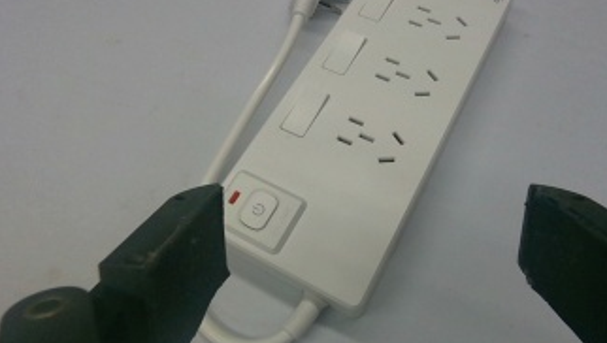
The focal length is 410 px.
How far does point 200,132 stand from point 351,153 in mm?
96

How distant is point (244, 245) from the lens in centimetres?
18.8

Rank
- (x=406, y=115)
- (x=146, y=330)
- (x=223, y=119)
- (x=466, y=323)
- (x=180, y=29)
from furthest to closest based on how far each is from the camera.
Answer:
1. (x=180, y=29)
2. (x=223, y=119)
3. (x=406, y=115)
4. (x=466, y=323)
5. (x=146, y=330)

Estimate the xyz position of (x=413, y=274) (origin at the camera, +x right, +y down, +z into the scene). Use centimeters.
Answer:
(5.4, 5.0, 19.6)

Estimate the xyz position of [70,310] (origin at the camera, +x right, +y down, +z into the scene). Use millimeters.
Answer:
(-34, 21, 63)

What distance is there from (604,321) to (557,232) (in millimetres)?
19

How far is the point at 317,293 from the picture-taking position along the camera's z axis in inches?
6.94

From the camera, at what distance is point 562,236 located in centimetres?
8.0

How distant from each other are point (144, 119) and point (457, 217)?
7.46 inches

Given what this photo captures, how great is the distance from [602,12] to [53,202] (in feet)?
1.17

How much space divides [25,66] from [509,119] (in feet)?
1.01

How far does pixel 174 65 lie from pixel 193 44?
0.064 ft

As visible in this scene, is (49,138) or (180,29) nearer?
(49,138)

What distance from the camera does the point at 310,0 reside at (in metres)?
0.25

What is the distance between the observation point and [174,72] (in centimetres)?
26.9

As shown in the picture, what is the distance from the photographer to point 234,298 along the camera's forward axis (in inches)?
7.91

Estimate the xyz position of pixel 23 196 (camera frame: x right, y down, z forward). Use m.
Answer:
(-0.155, 0.014, 0.239)

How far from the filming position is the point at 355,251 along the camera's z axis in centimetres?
18.0

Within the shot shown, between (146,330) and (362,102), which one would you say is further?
(362,102)

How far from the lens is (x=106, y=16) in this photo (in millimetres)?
299

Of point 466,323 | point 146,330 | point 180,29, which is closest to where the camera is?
point 146,330

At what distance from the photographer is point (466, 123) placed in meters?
0.23

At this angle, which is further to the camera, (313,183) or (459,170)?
(459,170)
